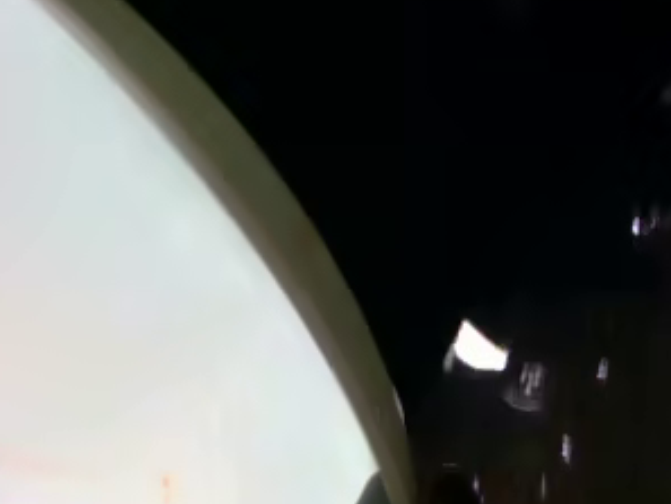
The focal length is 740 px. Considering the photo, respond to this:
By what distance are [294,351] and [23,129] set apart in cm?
5.1

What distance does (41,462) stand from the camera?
0.139 metres

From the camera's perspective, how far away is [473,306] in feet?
0.366

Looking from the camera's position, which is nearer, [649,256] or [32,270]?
[649,256]

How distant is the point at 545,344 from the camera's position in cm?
11.2

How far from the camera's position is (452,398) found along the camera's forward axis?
0.398ft

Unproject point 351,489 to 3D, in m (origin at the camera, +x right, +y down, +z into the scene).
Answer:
(0.003, 0.036, 0.112)

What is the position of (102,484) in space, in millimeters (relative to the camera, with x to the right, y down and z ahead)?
(-42, 42, 136)

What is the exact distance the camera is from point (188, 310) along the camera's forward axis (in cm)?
11.5

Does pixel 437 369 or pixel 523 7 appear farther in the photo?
pixel 437 369

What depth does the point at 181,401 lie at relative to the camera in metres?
0.123

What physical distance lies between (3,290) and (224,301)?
1.60 inches

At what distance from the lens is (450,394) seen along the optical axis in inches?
4.76

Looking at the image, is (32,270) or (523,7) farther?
(32,270)

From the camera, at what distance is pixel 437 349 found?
0.117 m

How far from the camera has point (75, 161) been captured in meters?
0.111

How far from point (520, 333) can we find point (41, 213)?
0.251ft

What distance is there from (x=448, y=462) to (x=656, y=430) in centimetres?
3.6

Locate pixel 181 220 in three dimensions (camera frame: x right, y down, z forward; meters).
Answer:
(-0.022, -0.005, 0.109)
